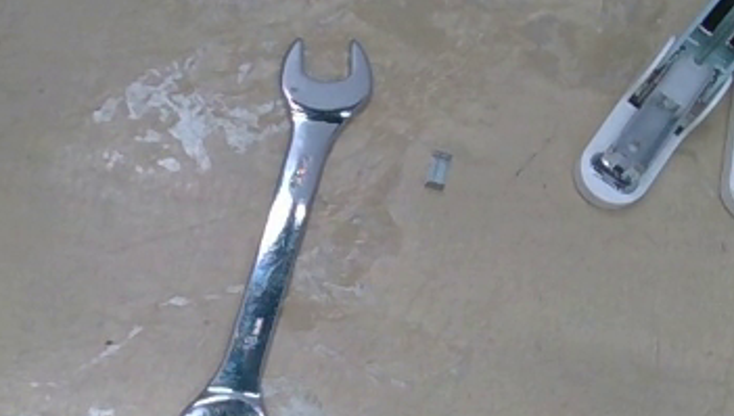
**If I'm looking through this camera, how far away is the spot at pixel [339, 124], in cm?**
~34.8 centimetres

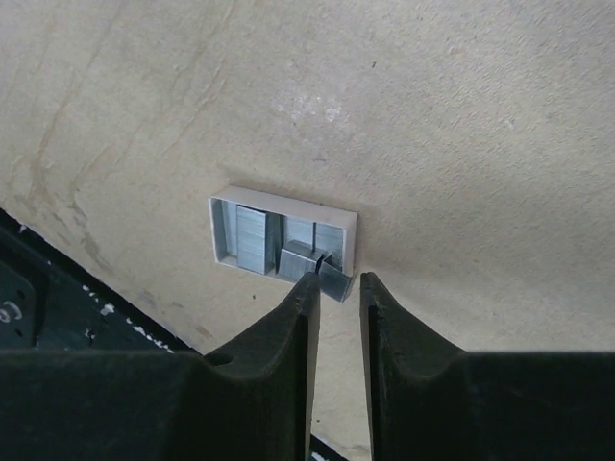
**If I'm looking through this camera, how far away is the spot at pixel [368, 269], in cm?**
~16.0 centimetres

